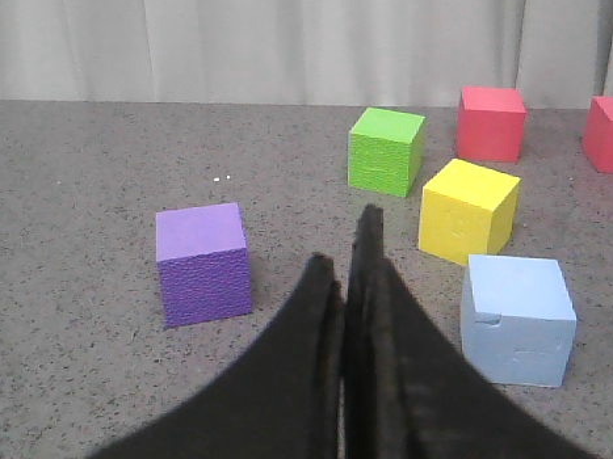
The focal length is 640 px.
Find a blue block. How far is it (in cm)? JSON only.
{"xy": [517, 314], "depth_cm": 39.4}
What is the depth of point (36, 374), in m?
0.42
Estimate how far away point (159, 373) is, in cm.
42.2
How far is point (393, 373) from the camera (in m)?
0.08
